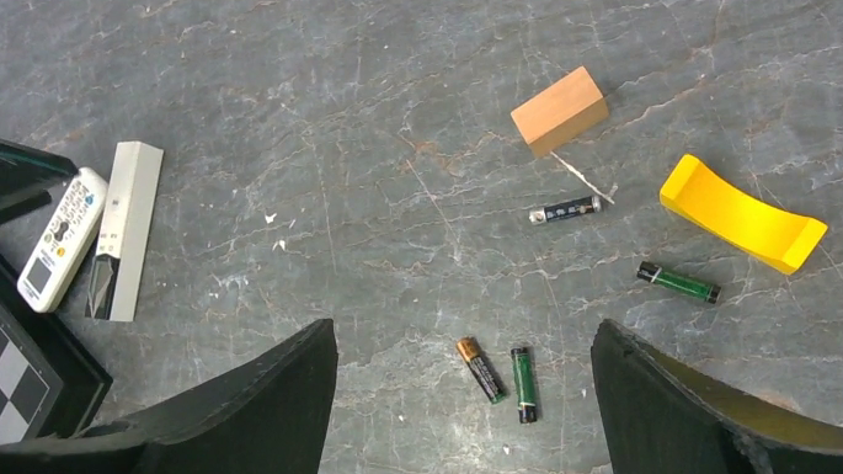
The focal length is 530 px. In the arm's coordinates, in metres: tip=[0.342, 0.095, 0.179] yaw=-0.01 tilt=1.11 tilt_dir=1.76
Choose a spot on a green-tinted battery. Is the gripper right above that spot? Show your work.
Green-tinted battery: at (521, 353)
Where the gripper would land: (578, 349)
Gap right in the image: about -0.032 m
Gap up in the image: about -0.002 m
Image right, in the arm's axes = (cos(yaw), sin(yaw)) = (cos(-0.01), sin(-0.01)) = (1.000, -0.010)
Image up, in the arm's axes = (-sin(yaw), cos(yaw)) = (0.010, 1.000)
Move = gap right * image right + gap up * image up = -0.032 * (1.000, -0.010) + (-0.002) * (0.010, 1.000) = (-0.032, -0.002) m
Goal = tip + move = (0.342, 0.095) + (-0.032, -0.002) = (0.310, 0.093) m
Distance to move = sqrt((-0.032)^2 + (-0.002)^2) = 0.032 m
Lined up (within 0.02 m)? 0.032 >= 0.02, so no
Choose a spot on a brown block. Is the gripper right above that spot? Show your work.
Brown block: at (565, 110)
Where the gripper would land: (578, 349)
Gap right in the image: about 0.004 m
Gap up in the image: about 0.133 m
Image right, in the arm's axes = (cos(yaw), sin(yaw)) = (cos(-0.01), sin(-0.01)) = (1.000, -0.010)
Image up, in the arm's axes = (-sin(yaw), cos(yaw)) = (0.010, 1.000)
Move = gap right * image right + gap up * image up = 0.004 * (1.000, -0.010) + 0.133 * (0.010, 1.000) = (0.005, 0.133) m
Goal = tip + move = (0.342, 0.095) + (0.005, 0.133) = (0.347, 0.228) m
Distance to move = sqrt(0.005^2 + 0.133^2) = 0.133 m
Lined up (within 0.02 m)? 0.133 >= 0.02, so no
